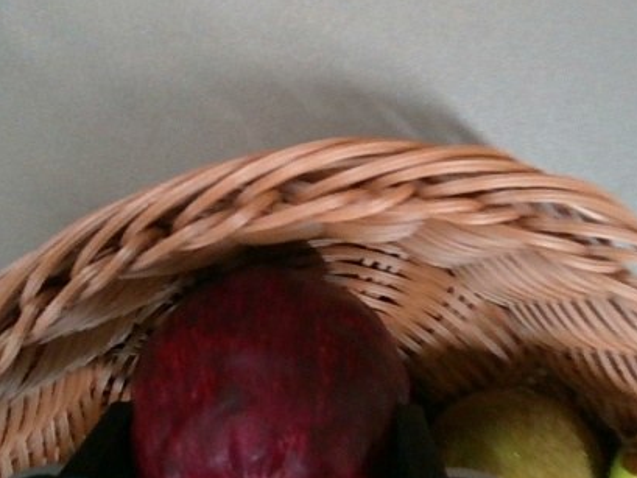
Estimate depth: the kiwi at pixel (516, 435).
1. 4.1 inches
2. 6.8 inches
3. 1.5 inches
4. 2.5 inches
2
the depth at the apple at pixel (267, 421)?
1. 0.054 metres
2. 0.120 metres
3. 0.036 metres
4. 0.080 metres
2
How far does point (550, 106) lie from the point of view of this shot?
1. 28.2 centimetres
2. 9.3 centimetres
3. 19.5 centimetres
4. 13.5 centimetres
3
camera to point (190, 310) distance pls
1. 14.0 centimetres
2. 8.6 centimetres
1
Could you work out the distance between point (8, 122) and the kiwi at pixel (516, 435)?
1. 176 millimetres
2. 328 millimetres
1
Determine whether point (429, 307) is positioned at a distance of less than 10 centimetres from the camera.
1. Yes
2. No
2
